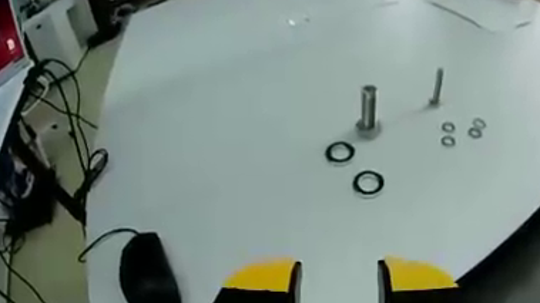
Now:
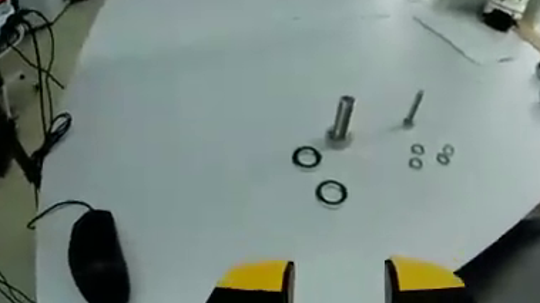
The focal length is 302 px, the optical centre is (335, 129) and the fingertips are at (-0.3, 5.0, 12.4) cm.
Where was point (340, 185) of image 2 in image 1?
[376, 174]
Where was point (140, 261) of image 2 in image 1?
[188, 274]
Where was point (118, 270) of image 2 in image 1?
[169, 287]
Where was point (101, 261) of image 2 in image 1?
[152, 280]
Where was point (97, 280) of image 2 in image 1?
[149, 299]
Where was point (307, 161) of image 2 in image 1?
[340, 156]
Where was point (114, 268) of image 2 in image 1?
[165, 285]
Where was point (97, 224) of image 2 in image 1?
[144, 246]
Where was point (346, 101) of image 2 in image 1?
[369, 91]
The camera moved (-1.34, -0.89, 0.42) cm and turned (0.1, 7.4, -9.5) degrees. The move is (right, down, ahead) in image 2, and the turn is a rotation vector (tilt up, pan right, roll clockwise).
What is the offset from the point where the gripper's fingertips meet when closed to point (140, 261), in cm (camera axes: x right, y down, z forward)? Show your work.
Same point in image 1: (188, 274)
Lens distortion: too large to triangulate
Depth ≈ 23.0 cm
Right of the camera ≈ -19.1 cm
Down from the camera ≈ 12.9 cm
Offset = (right, down, depth) - fingertips = (-19.1, 12.9, 23.0) - (-0.3, 5.0, 12.4) = (-18.8, 7.9, 10.6) cm
Would closing now pinch that exact spot? no
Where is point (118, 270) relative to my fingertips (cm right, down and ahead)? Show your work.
Same point in image 1: (169, 287)
Lens distortion: too large to triangulate
Depth ≈ 20.7 cm
Right of the camera ≈ -20.4 cm
Down from the camera ≈ 13.4 cm
Offset = (right, down, depth) - fingertips = (-20.4, 13.4, 20.7) - (-0.3, 5.0, 12.4) = (-20.1, 8.4, 8.3) cm
Would closing now pinch that exact spot? no
